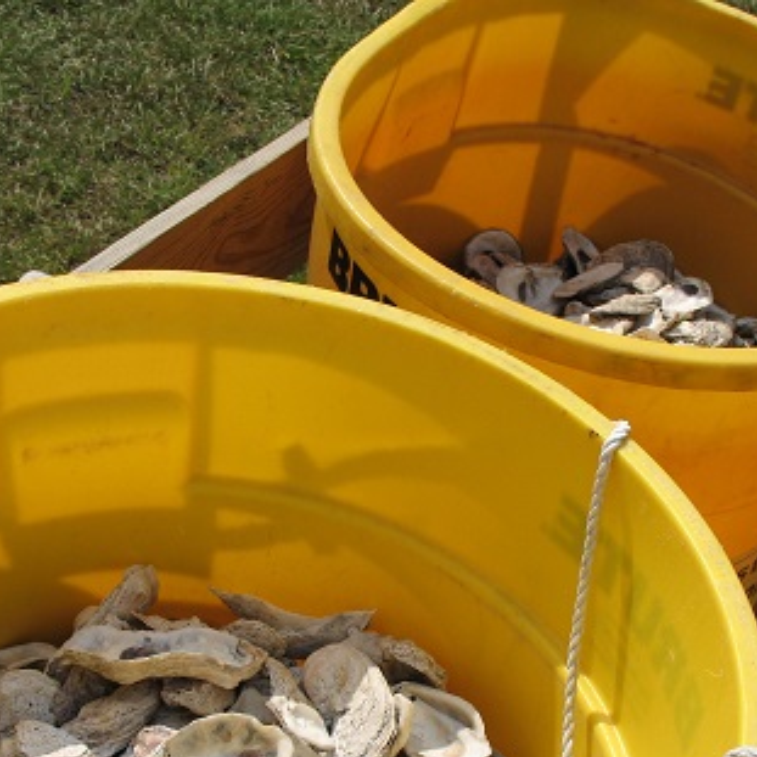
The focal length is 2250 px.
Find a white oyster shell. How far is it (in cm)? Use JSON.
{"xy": [161, 653], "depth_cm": 127.8}
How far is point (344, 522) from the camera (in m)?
1.358
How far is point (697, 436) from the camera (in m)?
1.337
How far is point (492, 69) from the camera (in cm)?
165.5
